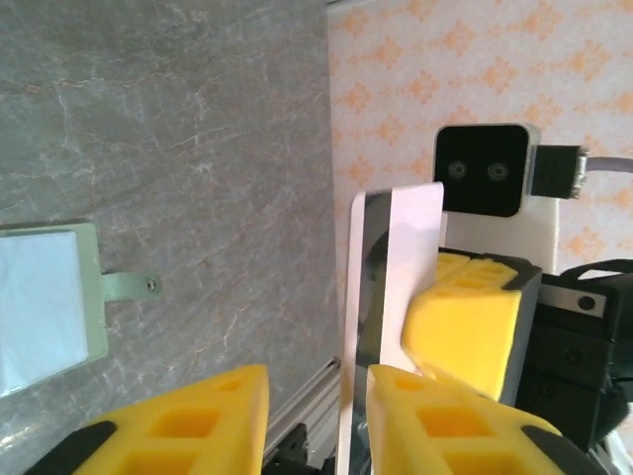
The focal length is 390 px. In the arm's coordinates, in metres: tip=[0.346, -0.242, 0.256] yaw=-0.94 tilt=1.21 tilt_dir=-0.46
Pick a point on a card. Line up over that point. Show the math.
Card: at (396, 266)
Where the gripper would land: left of the image
Gap right in the image ≈ 0.018 m
Gap up in the image ≈ 0.026 m
Image right, in the arm's axes = (cos(yaw), sin(yaw)) = (cos(-0.94), sin(-0.94)) = (0.590, -0.808)
Image up, in the arm's axes = (-sin(yaw), cos(yaw)) = (0.808, 0.590)
Move = gap right × image right + gap up × image up = 0.018 × (0.590, -0.808) + 0.026 × (0.808, 0.590) = (0.032, 0.001) m
Target = tip + move = (0.346, -0.242) + (0.032, 0.001) = (0.378, -0.241) m
Length of the move = √(0.032² + 0.001²) = 0.032 m
Lined up before moving (within 0.02 m)? 0.032 ≥ 0.02, so no
